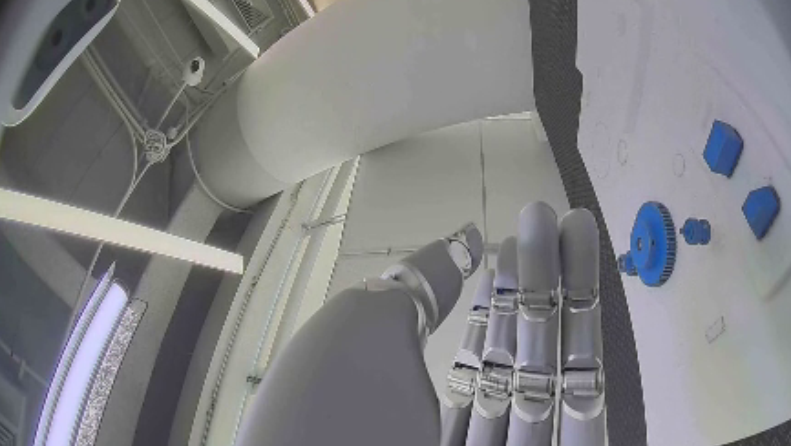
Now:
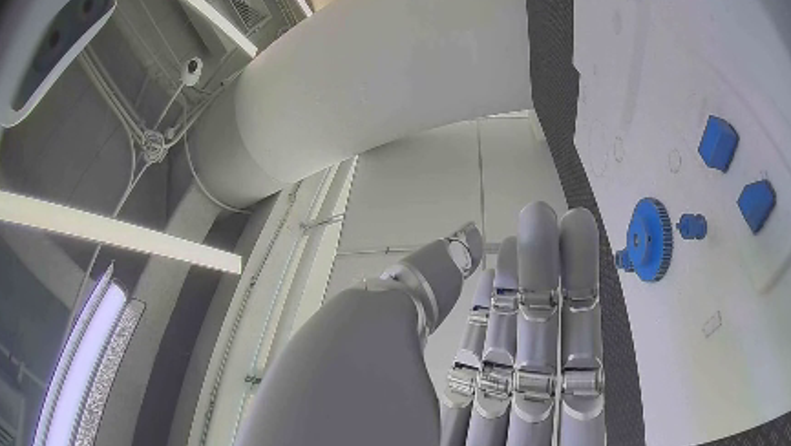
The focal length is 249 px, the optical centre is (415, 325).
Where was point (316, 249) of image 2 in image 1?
[318, 249]
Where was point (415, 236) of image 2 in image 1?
[417, 237]
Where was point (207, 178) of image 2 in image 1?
[209, 178]
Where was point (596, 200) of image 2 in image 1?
[600, 204]
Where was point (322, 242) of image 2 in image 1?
[324, 242]
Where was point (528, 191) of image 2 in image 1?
[530, 191]
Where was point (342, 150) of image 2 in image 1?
[344, 151]
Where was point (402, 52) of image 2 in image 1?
[405, 52]
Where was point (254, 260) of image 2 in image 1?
[256, 260]
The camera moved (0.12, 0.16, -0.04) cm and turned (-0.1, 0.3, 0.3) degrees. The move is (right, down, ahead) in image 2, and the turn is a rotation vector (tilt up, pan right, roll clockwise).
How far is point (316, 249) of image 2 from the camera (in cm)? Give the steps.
In image 1: (318, 249)
Lens distortion: too large to triangulate
Depth ≈ 176.3 cm
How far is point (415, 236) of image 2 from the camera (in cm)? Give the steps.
In image 1: (417, 237)
Lens distortion: too large to triangulate
Depth ≈ 125.6 cm
